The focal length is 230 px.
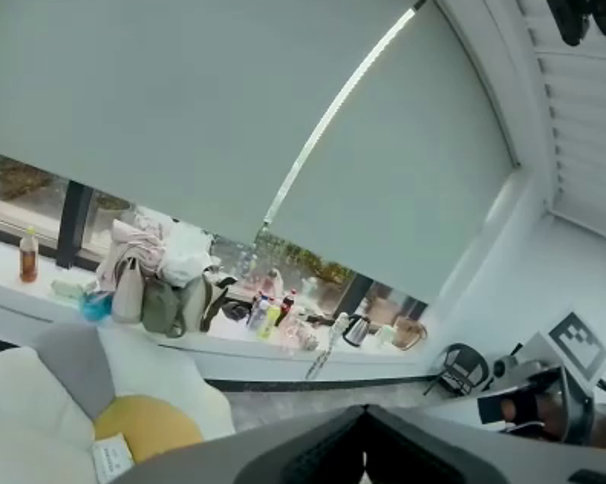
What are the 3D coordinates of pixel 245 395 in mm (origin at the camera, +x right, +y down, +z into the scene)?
(-375, 858, 1169)

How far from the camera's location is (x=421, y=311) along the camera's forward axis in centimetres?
199.4

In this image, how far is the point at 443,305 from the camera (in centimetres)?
185.1

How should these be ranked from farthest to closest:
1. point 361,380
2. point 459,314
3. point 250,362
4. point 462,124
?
point 459,314, point 361,380, point 462,124, point 250,362

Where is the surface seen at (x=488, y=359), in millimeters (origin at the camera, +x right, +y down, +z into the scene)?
(2094, 1290, 1840)

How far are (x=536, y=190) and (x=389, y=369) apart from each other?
2446 mm

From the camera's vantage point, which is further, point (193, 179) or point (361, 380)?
point (361, 380)

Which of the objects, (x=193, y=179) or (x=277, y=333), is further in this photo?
(x=277, y=333)

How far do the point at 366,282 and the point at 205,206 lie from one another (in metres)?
1.149

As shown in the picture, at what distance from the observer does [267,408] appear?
113.7cm

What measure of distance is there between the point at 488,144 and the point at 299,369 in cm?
224.1

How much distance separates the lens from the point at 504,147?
156.7 centimetres

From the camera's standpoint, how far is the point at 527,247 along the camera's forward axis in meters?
1.993

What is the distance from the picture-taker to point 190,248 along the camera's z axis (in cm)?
128.6

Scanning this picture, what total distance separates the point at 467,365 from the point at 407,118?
257.3 centimetres

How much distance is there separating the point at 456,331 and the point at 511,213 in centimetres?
136.8

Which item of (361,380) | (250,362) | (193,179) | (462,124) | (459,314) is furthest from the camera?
(459,314)

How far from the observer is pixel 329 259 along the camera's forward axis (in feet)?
4.430

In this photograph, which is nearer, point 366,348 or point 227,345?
point 227,345

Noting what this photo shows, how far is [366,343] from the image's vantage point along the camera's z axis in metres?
1.617

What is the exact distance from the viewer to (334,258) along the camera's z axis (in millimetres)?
1353

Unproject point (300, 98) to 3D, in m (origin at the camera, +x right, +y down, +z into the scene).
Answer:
(-0.035, -0.650, 1.027)

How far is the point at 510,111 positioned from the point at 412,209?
1.271m
